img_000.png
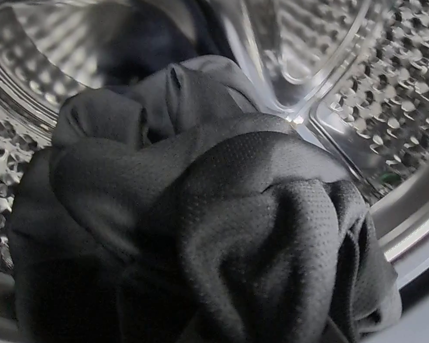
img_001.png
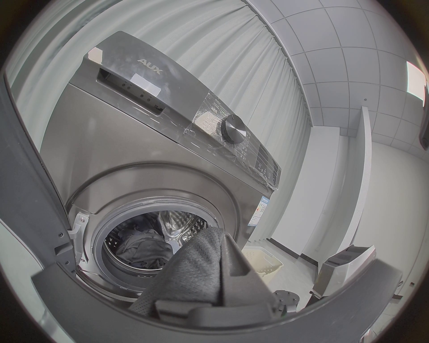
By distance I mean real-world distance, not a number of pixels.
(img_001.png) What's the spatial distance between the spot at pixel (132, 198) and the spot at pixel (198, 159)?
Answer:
13.2 centimeters.
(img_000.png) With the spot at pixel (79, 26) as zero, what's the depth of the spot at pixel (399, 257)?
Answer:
-9.0 centimeters.
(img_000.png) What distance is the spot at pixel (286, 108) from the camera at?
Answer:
29.2 centimeters.
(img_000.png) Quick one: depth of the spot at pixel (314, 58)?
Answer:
25.4 centimeters.
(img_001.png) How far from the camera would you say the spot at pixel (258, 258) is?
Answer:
77.5 centimeters.
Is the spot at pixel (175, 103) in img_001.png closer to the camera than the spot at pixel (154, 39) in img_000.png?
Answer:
Yes.
